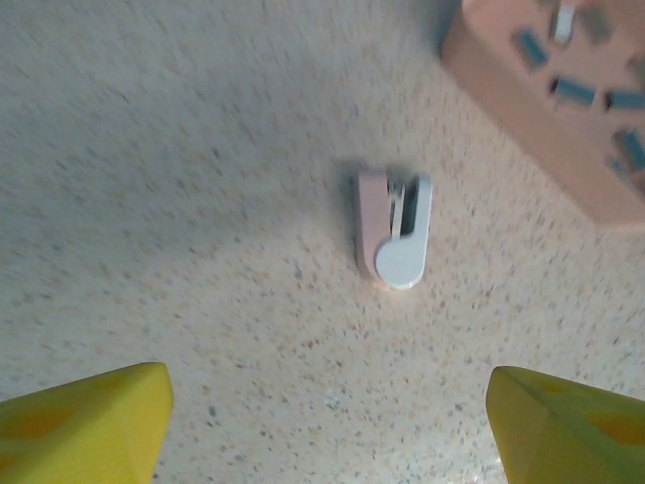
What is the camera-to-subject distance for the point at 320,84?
0.239 metres

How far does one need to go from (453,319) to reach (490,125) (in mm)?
125

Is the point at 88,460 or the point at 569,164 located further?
the point at 569,164

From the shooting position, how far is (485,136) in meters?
0.247

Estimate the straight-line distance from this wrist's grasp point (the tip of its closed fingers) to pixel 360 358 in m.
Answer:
0.131

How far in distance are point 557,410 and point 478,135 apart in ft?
0.692

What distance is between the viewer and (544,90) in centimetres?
25.4

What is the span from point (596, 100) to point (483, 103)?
83mm

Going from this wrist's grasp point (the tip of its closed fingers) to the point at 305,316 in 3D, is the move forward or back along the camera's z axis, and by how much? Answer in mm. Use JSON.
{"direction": "forward", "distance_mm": 125}

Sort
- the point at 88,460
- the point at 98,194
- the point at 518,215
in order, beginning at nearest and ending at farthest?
the point at 88,460 < the point at 98,194 < the point at 518,215

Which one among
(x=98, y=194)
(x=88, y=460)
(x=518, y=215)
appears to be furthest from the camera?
(x=518, y=215)

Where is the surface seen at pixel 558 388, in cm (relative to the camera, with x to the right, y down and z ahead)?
(4.6, 2.9, 7.6)

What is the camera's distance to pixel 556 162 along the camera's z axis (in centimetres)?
23.3

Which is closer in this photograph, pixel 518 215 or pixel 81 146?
pixel 81 146

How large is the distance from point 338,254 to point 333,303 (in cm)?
2.8

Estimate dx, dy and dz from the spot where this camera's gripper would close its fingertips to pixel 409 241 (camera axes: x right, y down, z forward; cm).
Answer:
(4.4, -3.4, 11.1)

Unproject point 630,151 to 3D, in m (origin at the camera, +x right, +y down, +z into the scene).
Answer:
(0.200, -0.058, 0.252)

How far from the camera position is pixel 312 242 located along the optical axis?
225 mm

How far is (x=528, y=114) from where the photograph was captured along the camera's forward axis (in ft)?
0.726

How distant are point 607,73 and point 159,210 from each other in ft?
0.991

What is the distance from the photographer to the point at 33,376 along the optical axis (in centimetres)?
19.8

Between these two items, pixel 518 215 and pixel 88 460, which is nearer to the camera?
pixel 88 460

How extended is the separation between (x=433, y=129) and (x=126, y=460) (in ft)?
0.750

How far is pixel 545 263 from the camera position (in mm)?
240

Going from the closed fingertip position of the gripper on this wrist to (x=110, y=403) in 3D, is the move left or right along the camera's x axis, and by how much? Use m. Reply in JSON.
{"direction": "left", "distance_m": 0.039}

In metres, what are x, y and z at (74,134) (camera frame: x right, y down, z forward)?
(-0.139, -0.060, 0.217)

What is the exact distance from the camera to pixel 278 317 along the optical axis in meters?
0.217
